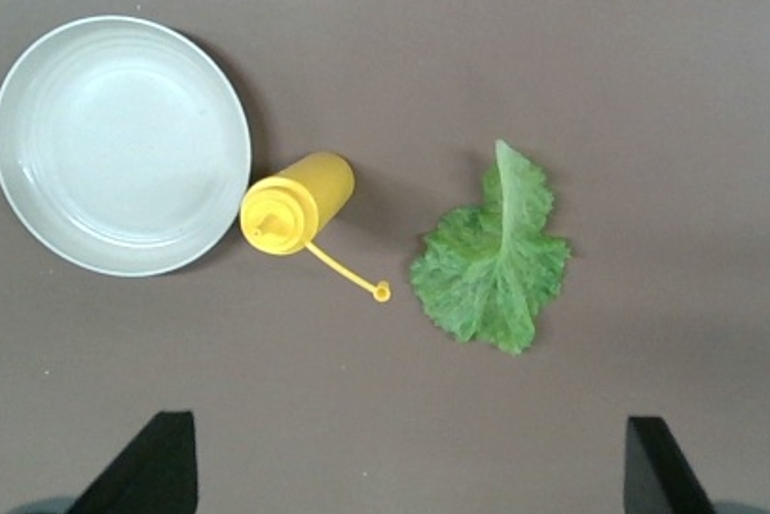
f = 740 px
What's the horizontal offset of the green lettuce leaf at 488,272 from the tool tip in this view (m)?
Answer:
right: 0.032 meters
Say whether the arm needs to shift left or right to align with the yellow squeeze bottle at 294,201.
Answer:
left
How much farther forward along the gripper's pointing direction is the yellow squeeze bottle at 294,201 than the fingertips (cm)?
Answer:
26.7 centimeters
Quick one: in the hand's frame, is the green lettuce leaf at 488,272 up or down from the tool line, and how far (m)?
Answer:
down: 0.067 meters
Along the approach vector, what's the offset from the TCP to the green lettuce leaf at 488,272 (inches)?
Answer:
15.5 inches
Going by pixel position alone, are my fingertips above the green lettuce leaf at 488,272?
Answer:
no
